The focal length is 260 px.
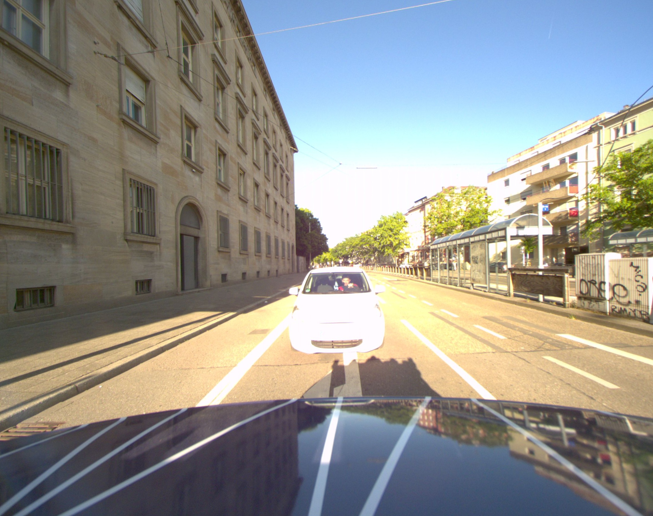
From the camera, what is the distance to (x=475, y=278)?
1146cm

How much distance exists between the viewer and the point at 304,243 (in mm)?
51232

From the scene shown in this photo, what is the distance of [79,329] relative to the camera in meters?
6.72

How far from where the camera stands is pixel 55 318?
7.07 meters

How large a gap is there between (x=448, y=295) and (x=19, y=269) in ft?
45.9

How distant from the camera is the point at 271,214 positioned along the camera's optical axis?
91.5 ft

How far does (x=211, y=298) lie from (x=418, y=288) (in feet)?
37.4

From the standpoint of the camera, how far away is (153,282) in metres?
10.6

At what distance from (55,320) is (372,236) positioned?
75987 mm

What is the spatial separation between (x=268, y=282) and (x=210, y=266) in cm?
743

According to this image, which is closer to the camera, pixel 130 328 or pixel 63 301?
pixel 130 328

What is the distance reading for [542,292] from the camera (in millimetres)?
7519

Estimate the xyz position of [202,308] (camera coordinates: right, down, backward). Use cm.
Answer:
(-452, 185, -977)

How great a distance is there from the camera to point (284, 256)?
33.1 metres

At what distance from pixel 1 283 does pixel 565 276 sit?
13.5m

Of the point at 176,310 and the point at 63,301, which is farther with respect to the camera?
the point at 176,310

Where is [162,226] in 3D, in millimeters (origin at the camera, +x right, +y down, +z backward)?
(-6795, -1307, -11328)

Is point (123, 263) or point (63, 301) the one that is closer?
point (63, 301)

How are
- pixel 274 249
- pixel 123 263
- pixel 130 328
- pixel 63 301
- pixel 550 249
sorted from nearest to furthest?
pixel 130 328 → pixel 63 301 → pixel 123 263 → pixel 274 249 → pixel 550 249

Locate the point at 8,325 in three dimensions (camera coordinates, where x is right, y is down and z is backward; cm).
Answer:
(-705, 152, -614)

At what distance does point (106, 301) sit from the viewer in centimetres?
852

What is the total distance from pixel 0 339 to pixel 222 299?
262 inches

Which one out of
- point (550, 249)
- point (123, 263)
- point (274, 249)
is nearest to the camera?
point (123, 263)
